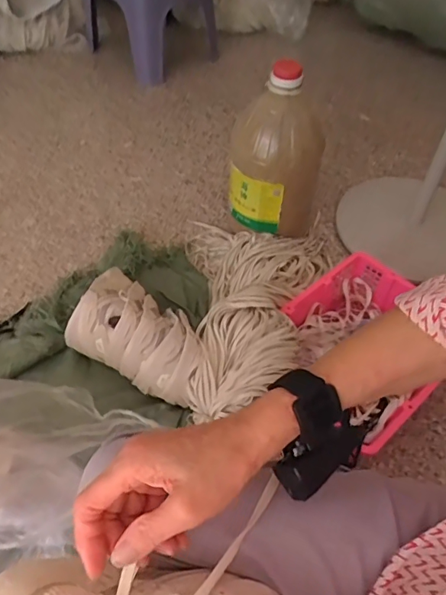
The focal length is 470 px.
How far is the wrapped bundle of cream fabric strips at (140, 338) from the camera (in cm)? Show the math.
Endpoints: (80, 299), (193, 370)
Real span: about 26.0 cm
Span in the image = sqrt((193 - 80)^2 + (370 - 299)^2) = 133 px
Depth = focal length * real span / span in the image = 470 * 26.0 / 133 = 91.9 cm
